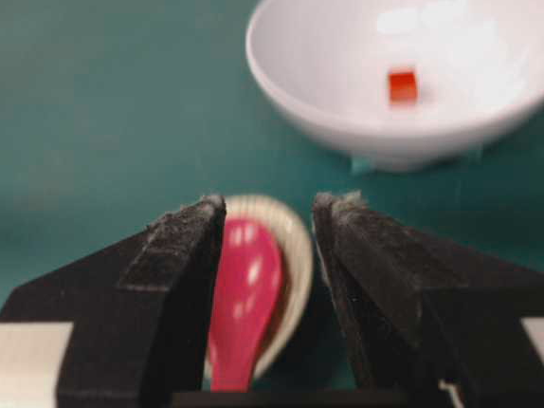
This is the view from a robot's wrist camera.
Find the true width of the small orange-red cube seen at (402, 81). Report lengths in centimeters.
1.3
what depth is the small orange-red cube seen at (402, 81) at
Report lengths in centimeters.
32.5
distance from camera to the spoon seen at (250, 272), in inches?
10.2
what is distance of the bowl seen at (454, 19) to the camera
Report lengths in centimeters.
34.2
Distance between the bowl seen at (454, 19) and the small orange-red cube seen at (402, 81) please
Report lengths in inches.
2.1
